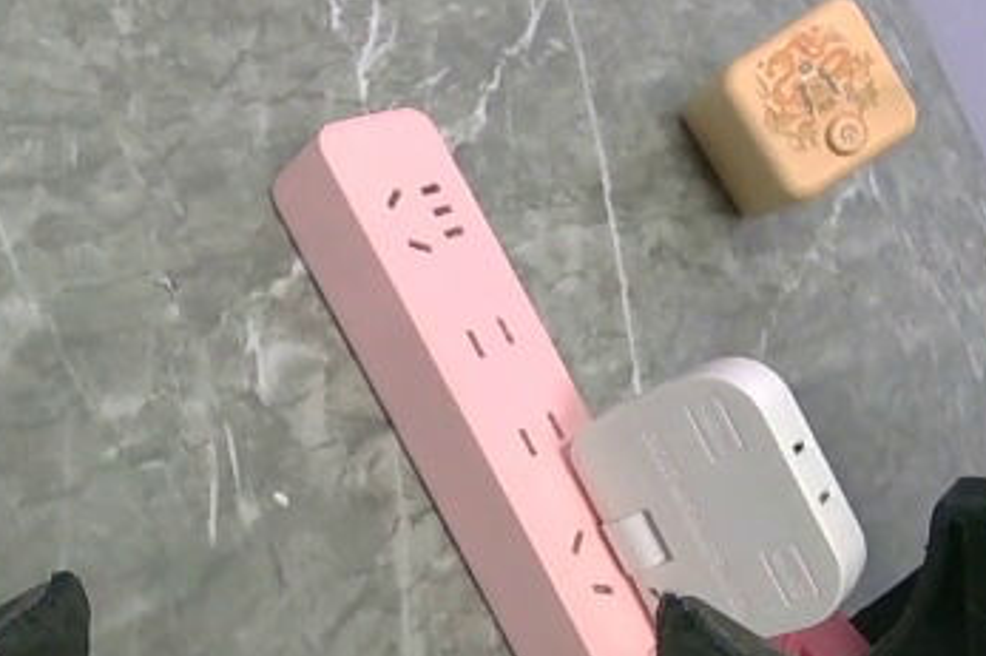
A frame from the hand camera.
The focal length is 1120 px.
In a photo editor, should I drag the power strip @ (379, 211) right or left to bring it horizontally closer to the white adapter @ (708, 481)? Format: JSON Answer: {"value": "right"}
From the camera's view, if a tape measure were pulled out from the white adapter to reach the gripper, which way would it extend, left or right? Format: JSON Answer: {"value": "left"}
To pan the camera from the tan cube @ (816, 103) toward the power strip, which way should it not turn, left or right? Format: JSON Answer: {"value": "right"}
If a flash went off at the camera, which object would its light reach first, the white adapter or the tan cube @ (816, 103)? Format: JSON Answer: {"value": "the white adapter"}
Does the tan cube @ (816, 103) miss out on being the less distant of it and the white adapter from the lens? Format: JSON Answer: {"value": "yes"}
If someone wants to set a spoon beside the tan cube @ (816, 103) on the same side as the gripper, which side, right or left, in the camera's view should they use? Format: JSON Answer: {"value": "left"}
